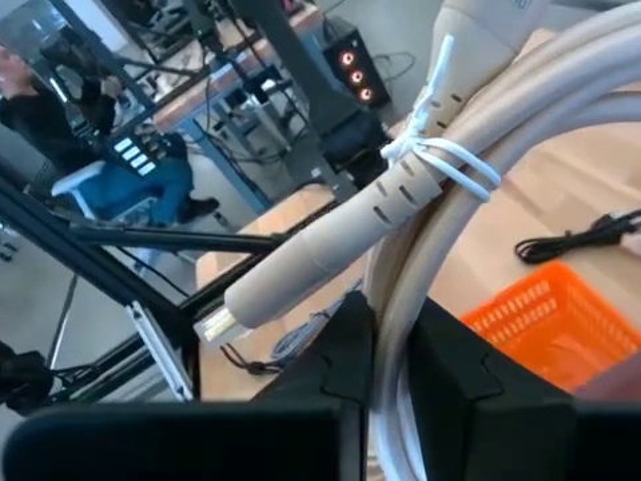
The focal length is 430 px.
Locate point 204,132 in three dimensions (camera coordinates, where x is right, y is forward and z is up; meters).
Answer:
(-0.471, 1.814, 0.442)

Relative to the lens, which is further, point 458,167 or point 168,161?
point 168,161

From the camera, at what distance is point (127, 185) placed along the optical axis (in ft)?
6.80

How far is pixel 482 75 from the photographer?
80mm

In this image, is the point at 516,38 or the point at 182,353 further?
the point at 182,353

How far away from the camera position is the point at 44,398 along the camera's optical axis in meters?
0.68

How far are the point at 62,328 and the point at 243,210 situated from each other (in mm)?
1480

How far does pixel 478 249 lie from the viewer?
49.4 centimetres

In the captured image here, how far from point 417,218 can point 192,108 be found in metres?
1.76

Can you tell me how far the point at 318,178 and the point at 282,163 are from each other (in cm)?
190.3

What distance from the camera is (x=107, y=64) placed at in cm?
182.9

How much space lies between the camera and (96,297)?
293.5 centimetres

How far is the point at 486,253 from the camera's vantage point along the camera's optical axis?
1.583ft

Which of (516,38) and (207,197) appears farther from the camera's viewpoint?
(207,197)

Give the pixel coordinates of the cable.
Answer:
(450, 213)

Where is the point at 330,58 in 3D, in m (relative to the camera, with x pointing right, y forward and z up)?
(0.058, 2.380, 1.003)

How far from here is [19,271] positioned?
4058 mm
